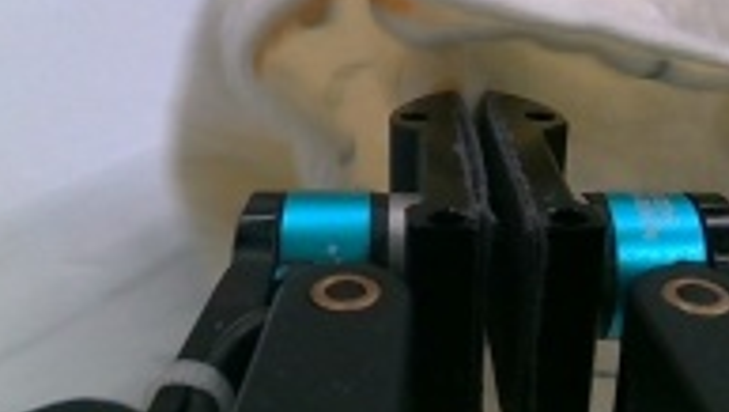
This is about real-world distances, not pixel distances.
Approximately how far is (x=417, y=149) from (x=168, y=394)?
4.4 centimetres

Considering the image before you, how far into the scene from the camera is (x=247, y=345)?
0.247 feet

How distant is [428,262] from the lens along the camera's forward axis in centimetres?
8.1

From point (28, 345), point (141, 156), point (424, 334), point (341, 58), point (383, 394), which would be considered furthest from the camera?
point (141, 156)

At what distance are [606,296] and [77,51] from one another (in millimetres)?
187

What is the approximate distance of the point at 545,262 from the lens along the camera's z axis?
0.077 m

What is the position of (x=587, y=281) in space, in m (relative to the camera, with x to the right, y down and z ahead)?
(0.021, 0.007, 0.078)

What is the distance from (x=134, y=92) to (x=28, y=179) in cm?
4.2

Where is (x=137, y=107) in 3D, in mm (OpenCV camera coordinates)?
(-60, -26, 219)

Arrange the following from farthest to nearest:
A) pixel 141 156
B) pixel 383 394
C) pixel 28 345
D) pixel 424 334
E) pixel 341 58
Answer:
pixel 141 156 > pixel 28 345 > pixel 341 58 > pixel 424 334 > pixel 383 394

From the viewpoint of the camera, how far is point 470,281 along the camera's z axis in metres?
0.081

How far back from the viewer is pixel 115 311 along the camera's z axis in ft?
0.581

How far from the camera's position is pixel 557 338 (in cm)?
7.9

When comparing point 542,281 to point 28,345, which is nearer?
point 542,281

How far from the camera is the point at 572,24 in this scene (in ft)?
0.374

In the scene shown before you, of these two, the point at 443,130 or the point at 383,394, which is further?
the point at 443,130

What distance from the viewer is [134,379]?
16.9 centimetres

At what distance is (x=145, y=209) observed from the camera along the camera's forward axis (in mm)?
197

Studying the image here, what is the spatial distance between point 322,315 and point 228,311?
12mm

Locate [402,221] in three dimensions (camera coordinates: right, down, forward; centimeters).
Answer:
(0.4, 0.1, 8.3)

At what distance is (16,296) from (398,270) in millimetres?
118

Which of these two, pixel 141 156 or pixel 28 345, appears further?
pixel 141 156
